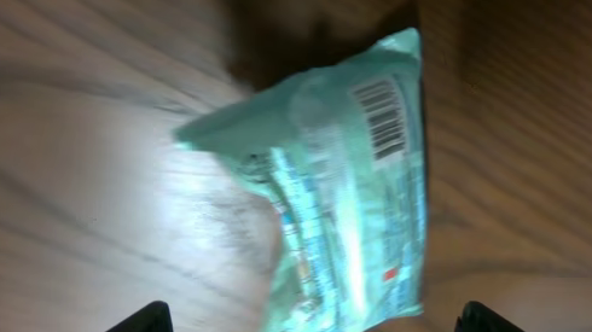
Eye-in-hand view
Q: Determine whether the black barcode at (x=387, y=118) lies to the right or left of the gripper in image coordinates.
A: Right.
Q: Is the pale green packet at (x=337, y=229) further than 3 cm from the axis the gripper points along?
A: No.
